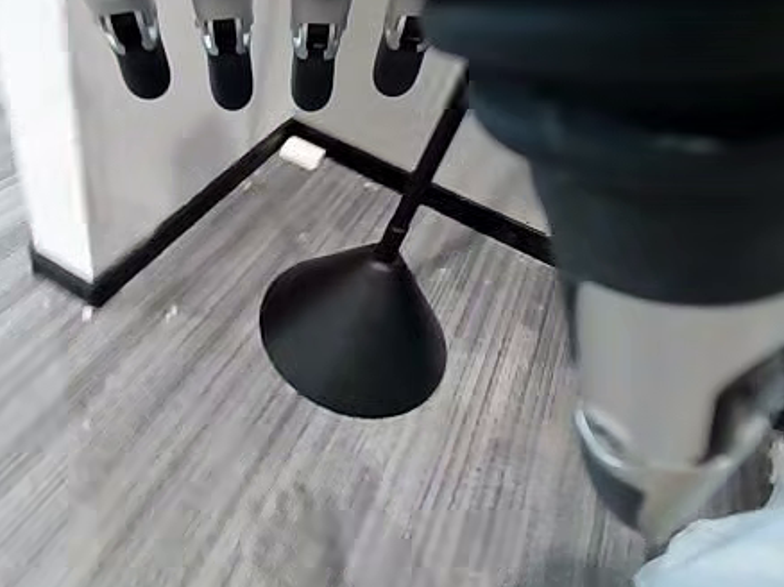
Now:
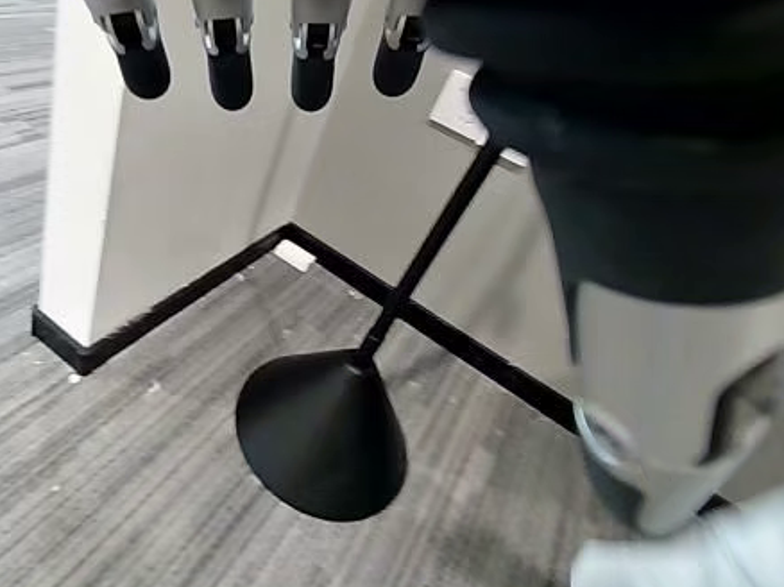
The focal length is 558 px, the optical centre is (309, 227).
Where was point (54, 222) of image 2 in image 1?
[24, 153]
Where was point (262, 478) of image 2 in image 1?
[297, 387]
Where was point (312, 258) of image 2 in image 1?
[321, 153]
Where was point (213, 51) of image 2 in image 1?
on the gripper
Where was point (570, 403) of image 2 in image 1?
hidden
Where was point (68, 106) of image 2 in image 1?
[0, 11]
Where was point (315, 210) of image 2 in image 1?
hidden
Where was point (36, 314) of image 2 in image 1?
[34, 255]
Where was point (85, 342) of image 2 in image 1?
[89, 278]
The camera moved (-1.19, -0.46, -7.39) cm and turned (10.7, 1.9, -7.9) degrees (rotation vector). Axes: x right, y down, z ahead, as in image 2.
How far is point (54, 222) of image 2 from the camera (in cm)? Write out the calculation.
Same point in image 1: (24, 153)
Lens distortion: small
Corrected for the turn = (24, 153) rotated by (-10.7, -1.9, 7.9) degrees = (10, 217)
Disparity in x = 10 - 54 = -44 px
Pixels from centre = 10 - 309 = -299 px
Depth = (focal length * move right - pixels from centre * move ahead) / disparity = (558 * (-1.19) - (-299) * (-7.39)) / (-44) = (-664.02 - 2209.61) / (-44) = -2873.63 / (-44) = 65.3 cm
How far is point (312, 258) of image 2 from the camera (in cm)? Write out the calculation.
Same point in image 1: (321, 153)
Lens distortion: small
Corrected for the turn = (321, 153) rotated by (-10.7, -1.9, 7.9) degrees = (305, 258)
Disparity in x = 305 - 312 = -7 px, too small to triangulate
Depth by eye ~ 108.0 cm
